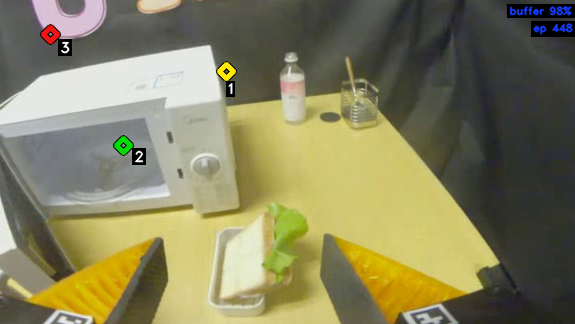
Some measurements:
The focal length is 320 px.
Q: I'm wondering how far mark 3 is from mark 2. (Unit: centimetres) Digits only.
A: 45.6
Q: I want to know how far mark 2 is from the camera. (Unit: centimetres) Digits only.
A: 60.4
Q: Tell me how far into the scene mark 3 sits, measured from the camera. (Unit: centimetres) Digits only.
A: 61.2
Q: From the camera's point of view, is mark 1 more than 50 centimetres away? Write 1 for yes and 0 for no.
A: 1
